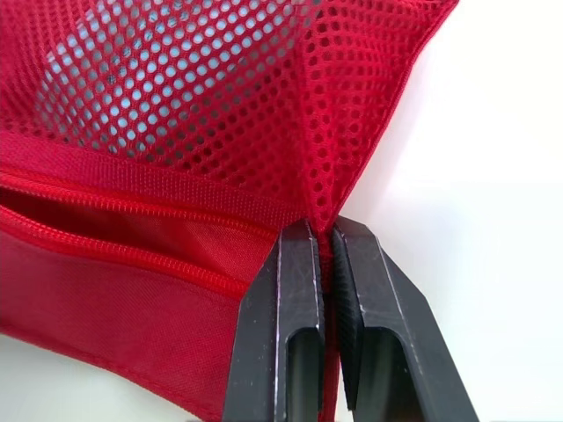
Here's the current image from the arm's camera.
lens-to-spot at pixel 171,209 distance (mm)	102
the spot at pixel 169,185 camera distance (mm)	101
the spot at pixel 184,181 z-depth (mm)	101
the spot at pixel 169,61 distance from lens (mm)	103
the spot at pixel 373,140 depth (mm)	94
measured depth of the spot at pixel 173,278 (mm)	106
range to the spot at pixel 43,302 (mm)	111
